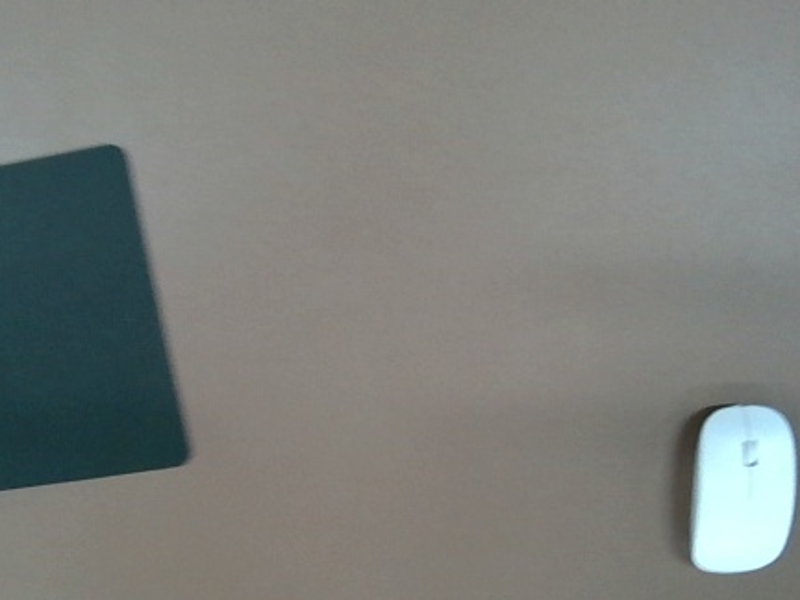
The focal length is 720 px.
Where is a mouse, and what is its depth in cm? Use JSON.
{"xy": [743, 487], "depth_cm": 43.7}
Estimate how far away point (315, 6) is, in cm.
41.1
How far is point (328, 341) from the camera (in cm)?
45.4
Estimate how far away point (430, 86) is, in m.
0.417
